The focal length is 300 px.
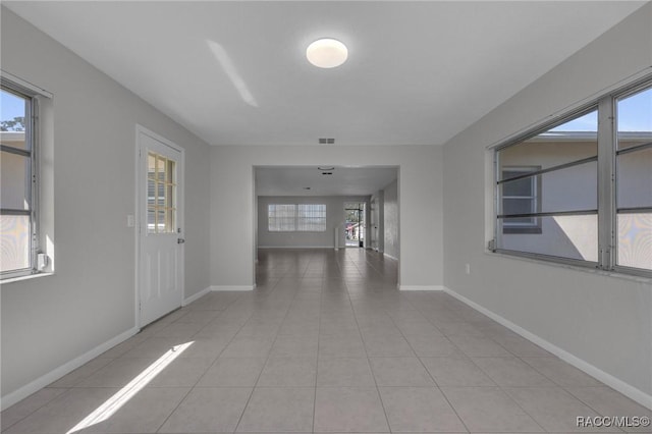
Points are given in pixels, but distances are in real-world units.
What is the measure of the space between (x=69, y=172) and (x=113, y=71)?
0.98m

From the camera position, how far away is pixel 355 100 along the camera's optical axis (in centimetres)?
312

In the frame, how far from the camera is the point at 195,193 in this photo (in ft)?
14.4

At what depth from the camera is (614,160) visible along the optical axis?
6.72ft

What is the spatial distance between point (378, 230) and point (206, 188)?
819 cm

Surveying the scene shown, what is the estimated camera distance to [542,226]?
3.07m

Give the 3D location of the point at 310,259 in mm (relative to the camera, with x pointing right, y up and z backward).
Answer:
(-501, -1342, -9406)

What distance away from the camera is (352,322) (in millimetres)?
3305

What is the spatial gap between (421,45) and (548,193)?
188 cm

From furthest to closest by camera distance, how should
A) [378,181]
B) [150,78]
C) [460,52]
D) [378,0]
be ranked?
[378,181], [150,78], [460,52], [378,0]

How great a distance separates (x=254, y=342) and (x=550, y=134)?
11.0ft

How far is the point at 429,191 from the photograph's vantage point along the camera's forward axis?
16.1 feet

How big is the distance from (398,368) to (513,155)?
2.72m

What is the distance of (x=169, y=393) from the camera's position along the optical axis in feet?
6.34

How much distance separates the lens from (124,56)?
232 cm

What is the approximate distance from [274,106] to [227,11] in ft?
4.77

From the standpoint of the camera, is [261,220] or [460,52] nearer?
[460,52]

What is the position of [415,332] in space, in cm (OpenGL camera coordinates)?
(90, -117, -300)

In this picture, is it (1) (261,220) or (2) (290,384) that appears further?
(1) (261,220)

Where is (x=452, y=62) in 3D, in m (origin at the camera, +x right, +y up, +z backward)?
(1.03, 1.25, -2.40)

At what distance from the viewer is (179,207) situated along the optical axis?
13.0 feet

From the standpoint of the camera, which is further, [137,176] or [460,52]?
[137,176]

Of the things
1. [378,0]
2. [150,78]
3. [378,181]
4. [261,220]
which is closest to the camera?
[378,0]
